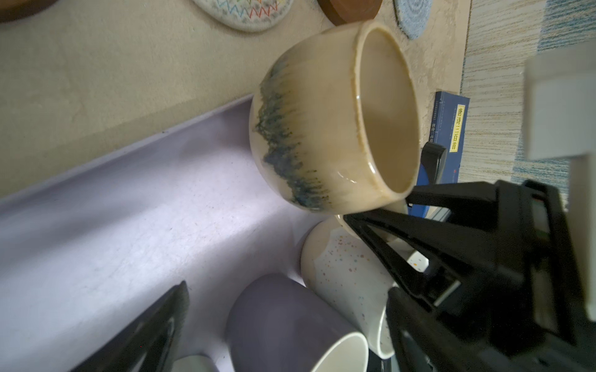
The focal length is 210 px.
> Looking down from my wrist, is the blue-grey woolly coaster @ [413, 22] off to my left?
no
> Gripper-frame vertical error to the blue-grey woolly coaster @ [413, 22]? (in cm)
up: 13.9 centimeters
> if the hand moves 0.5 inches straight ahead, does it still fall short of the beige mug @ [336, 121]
yes
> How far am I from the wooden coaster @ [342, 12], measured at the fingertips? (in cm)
approximately 21.9 centimeters
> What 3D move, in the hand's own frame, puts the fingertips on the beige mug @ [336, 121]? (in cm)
right: 2.0 centimeters; up: 6.9 centimeters; forward: 2.6 centimeters
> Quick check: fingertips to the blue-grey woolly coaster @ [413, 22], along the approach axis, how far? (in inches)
approximately 10.7 inches
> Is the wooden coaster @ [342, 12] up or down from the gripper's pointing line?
up
